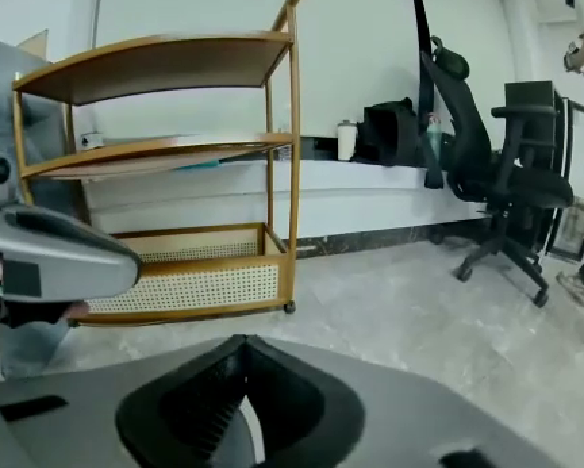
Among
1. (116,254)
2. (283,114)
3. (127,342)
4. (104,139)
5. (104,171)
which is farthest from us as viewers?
(283,114)

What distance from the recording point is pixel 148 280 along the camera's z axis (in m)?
0.386

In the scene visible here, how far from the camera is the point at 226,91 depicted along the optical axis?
0.686 meters

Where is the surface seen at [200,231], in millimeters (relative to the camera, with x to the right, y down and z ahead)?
(-321, -8, 667)

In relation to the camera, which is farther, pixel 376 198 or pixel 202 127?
pixel 376 198

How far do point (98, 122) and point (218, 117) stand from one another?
487 millimetres

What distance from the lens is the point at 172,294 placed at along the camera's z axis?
0.419 metres

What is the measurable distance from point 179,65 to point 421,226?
4.122ft

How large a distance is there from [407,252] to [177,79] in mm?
1167

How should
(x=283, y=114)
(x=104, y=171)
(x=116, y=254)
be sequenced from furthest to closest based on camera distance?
(x=283, y=114)
(x=104, y=171)
(x=116, y=254)

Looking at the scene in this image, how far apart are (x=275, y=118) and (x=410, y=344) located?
0.929 meters

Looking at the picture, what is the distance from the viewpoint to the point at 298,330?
510mm

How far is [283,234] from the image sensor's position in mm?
802

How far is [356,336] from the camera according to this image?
0.506m

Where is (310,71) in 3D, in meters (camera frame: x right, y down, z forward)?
(0.115, -0.736, 0.796)

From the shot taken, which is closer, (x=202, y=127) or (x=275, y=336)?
(x=275, y=336)

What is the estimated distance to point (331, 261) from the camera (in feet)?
2.852

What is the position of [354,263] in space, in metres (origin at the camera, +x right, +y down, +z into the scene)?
(0.270, 0.122, 0.873)

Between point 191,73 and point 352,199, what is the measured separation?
28.54 inches

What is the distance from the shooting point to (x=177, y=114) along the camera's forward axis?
63.6 cm

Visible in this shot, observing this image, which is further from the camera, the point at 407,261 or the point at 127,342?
the point at 407,261

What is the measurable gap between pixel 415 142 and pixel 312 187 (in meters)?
0.466

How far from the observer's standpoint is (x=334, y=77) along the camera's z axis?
2.786 ft
